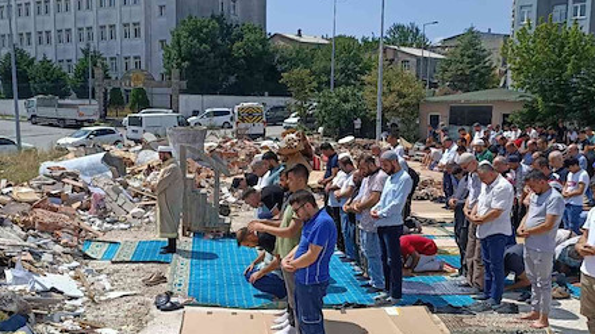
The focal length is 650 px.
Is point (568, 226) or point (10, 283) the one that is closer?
point (10, 283)

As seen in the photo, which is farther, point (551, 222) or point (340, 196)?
point (340, 196)

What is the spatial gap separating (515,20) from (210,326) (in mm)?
42437

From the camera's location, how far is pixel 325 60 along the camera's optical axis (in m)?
61.1

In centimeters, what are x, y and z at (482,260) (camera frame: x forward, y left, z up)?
(893, -247, -126)

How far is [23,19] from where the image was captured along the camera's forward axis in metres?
70.5

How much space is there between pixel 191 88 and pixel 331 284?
4955 cm

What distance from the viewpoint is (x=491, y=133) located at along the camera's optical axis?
2521 cm

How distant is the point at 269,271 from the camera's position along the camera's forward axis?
711 cm

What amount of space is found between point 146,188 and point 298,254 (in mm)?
12019

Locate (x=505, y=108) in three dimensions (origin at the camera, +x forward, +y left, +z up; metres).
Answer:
(34.07, -10.48, 2.92)

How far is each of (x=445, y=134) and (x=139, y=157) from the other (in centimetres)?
1330

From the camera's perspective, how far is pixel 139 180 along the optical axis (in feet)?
61.0

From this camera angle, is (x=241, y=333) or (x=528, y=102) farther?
(x=528, y=102)

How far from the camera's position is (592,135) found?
78.3 feet

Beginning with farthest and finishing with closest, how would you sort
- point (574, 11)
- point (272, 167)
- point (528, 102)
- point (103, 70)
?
point (103, 70) > point (574, 11) > point (528, 102) > point (272, 167)

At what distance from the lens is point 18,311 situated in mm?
6911

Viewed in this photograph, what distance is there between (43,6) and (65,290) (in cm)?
6735

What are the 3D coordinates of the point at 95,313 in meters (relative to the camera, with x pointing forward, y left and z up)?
(7.88, 2.50, -1.81)

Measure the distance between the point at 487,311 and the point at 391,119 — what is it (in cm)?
2852

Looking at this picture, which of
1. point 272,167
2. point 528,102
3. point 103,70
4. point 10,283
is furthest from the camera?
point 103,70

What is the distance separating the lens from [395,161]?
28.3 ft

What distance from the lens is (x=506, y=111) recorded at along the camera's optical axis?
34073 mm
